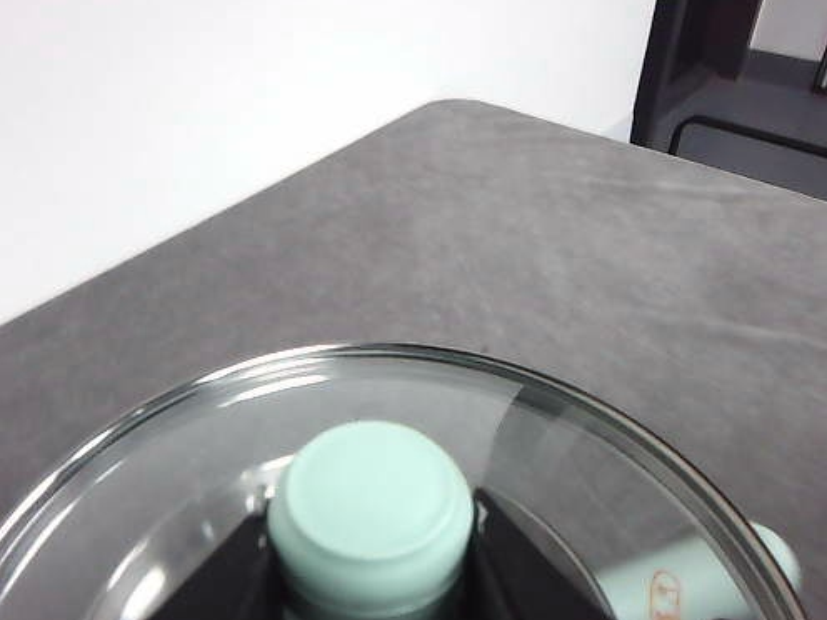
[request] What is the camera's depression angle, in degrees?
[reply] 38 deg.
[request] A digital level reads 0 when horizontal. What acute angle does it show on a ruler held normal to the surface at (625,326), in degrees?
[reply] 90 deg.
